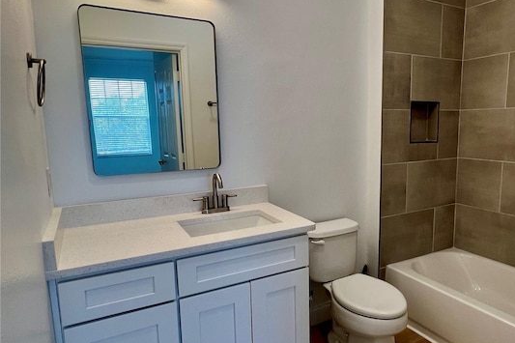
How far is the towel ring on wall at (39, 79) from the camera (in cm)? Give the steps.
Edge pixels: (31, 55), (39, 106)
Physical span ≈ 19.7 cm
Span in the image = √((39 - 31)² + (106 - 55)²) = 52 px
Focal length ≈ 360 px
Depth = focal length × physical span / span in the image = 360 × 19.7 / 52 = 136.4 cm
